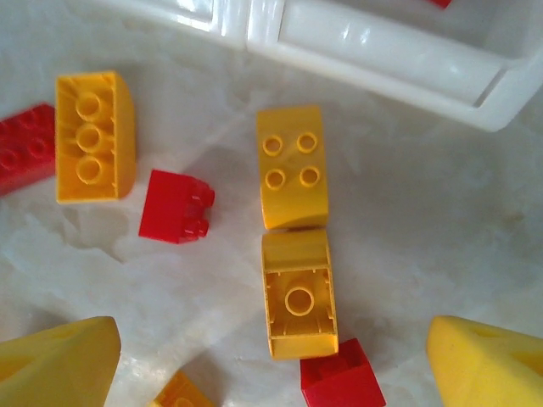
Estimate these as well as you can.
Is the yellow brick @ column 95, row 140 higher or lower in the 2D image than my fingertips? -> Higher.
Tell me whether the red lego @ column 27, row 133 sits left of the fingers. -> Yes.
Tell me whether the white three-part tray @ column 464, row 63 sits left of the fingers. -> No.
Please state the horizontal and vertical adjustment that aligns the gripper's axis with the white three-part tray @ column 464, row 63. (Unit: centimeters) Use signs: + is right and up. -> [7.7, 6.7]
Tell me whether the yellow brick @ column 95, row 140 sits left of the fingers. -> Yes.
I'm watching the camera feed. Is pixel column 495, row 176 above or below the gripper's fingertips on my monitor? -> Above.
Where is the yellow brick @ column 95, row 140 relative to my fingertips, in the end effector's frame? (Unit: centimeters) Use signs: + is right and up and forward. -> [-8.9, 3.0, 9.7]
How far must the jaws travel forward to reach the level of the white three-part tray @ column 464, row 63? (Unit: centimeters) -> 7.5
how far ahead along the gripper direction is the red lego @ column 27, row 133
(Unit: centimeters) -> 9.9
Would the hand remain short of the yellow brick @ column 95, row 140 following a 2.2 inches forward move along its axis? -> Yes.
